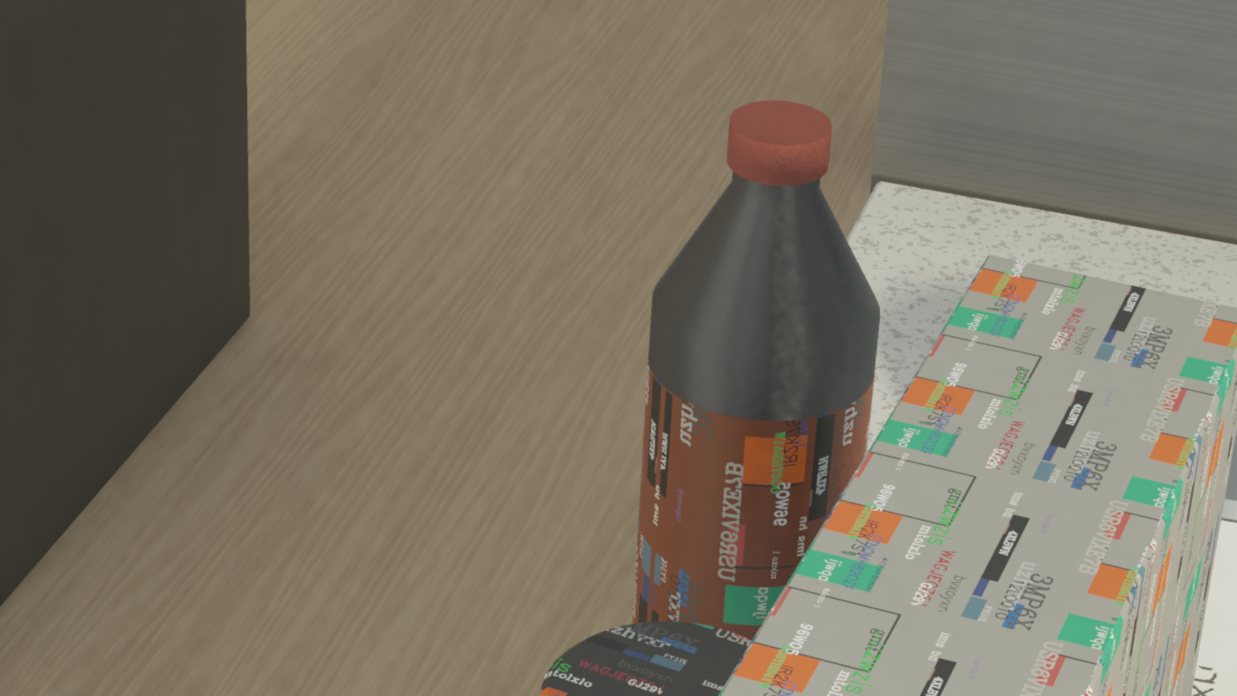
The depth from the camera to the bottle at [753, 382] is 3.0 ft.
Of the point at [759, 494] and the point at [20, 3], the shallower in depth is the point at [759, 494].
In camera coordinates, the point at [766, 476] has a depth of 3.1 ft.
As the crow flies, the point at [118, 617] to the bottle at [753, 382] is 4.7 ft.
